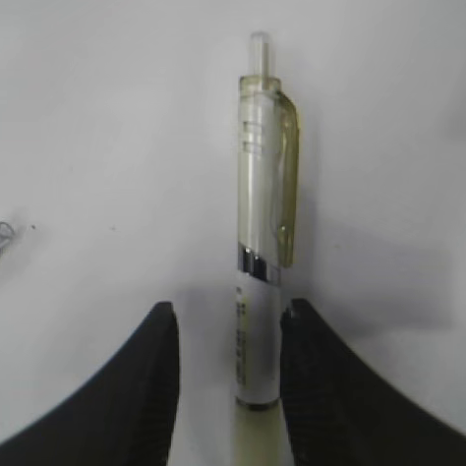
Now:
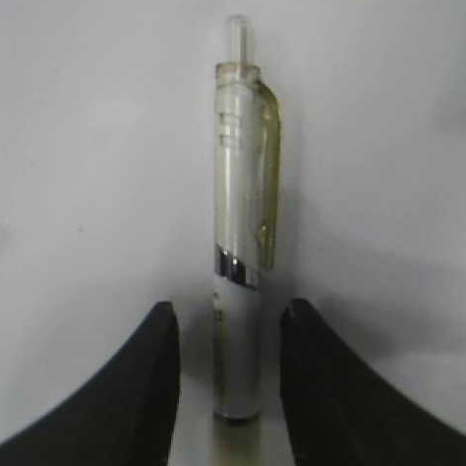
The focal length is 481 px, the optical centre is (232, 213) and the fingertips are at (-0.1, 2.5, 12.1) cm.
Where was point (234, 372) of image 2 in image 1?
[256, 360]
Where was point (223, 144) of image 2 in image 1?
[246, 150]
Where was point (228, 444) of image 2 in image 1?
[249, 429]
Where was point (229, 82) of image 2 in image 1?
[252, 93]
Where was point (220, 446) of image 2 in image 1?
[241, 431]
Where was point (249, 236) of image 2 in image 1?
[269, 235]
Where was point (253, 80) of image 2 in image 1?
[274, 91]
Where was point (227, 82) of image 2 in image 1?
[250, 93]
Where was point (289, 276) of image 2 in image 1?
[307, 274]
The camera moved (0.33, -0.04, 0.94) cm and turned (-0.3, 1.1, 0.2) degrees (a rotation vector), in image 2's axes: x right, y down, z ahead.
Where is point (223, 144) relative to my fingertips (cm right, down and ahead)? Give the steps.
Same point in image 1: (246, 150)
Lens distortion: small
With the camera's turn undone = (246, 150) rotated by (0.3, -1.1, -0.2) degrees = (237, 147)
Disparity in x = 237 − 223 = 14 px
Pixels from centre = 237 − 232 = 5 px
Depth = (focal length × move right − pixels from centre × move ahead) ÷ disparity = (481 × 0.33 − 5 × 0.94) ÷ 14 = (158.73 − 4.7) ÷ 14 = 154.03 ÷ 14 = 11.0 cm
Right of the camera = (x − centre x) × depth ÷ focal length = (223 − 232) × 11.0 ÷ 481 = -0.2 cm
Down from the camera = (y − centre y) × depth ÷ focal length = (144 − 213) × 11.0 ÷ 481 = -1.6 cm
Offset = (right, down, depth) − fingertips = (-0.2, -1.6, 11.0) − (-0.1, 2.5, 12.1) = (-0.1, -4.1, -1.1) cm
Between the fingers? no
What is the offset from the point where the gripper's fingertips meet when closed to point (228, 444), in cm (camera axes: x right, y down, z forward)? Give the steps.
Same point in image 1: (249, 429)
Lens distortion: small
With the camera's turn undone = (249, 429) rotated by (0.3, -1.1, -0.2) degrees = (240, 426)
Disparity in y = 426 − 444 = -18 px
Pixels from centre = 426 − 213 = 213 px
Depth = (focal length × move down − pixels from centre × move ahead) ÷ disparity = (481 × (-0.04) − 213 × 0.94) ÷ (-18) = (-19.24 − 200.22) ÷ (-18) = -219.46 ÷ (-18) = 12.2 cm
Right of the camera = (x − centre x) × depth ÷ focal length = (228 − 232) × 12.2 ÷ 481 = -0.1 cm
Down from the camera = (y − centre y) × depth ÷ focal length = (444 − 213) × 12.2 ÷ 481 = 5.9 cm
Offset = (right, down, depth) − fingertips = (-0.1, 5.9, 12.2) − (-0.1, 2.5, 12.1) = (0.0, 3.4, 0.1) cm
Between the fingers? no
